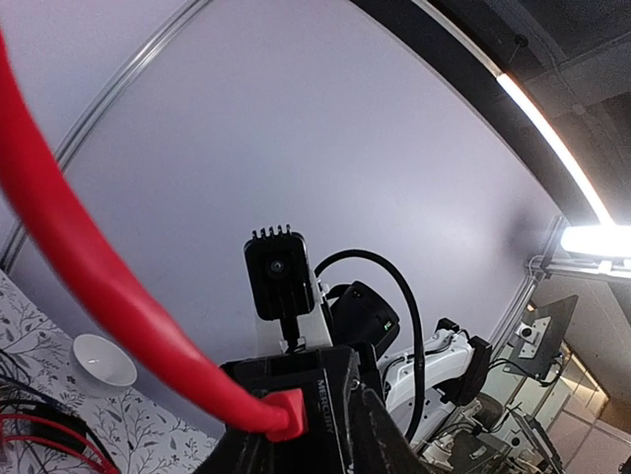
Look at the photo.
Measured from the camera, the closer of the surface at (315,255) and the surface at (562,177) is the surface at (315,255).
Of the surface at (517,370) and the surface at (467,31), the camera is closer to the surface at (517,370).
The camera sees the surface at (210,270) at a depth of 24.2 inches.
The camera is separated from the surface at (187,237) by 23.9 inches.
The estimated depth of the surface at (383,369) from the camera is 13.6 inches.
